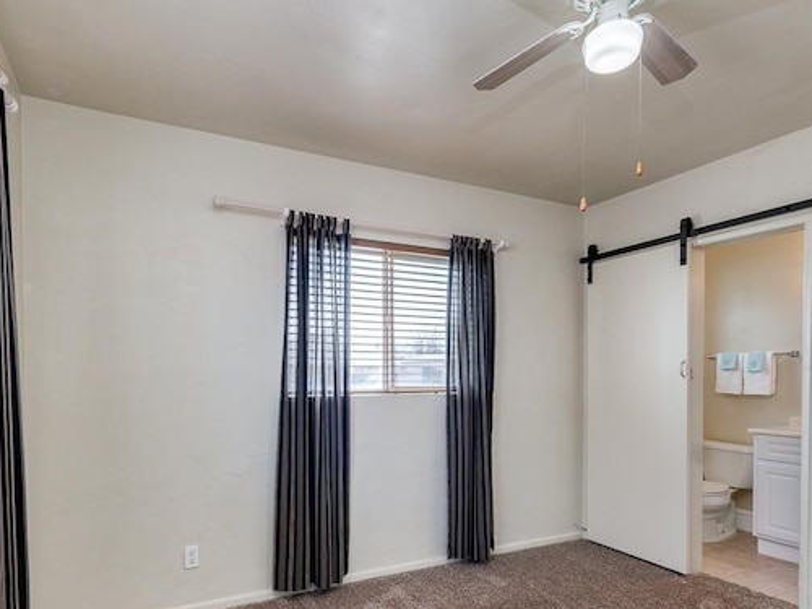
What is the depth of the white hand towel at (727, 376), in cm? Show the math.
Opposite edges: (729, 351), (729, 394)
Actual size: about 35.0 cm
Apparent size = 394 - 351 = 43 px
Focal length: about 490 px
Distance from the camera = focal length * actual size / apparent size = 490 * 35.0 / 43 = 398.8 cm
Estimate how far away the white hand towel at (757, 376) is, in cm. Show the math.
Opposite edges: (759, 350), (759, 396)
Actual size: about 34.9 cm
Apparent size = 396 - 350 = 46 px
Distance from the camera = focal length * actual size / apparent size = 490 * 34.9 / 46 = 371.8 cm
